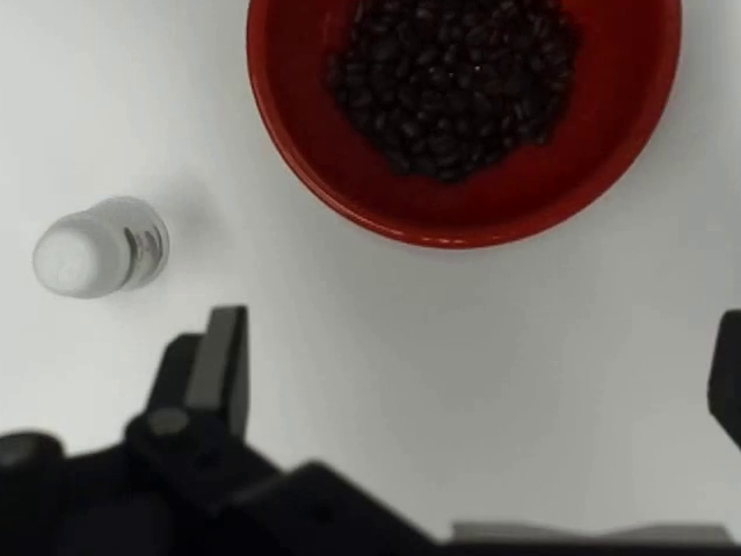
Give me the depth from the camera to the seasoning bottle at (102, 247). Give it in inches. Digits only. 12.7
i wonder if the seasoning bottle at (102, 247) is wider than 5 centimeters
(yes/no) No
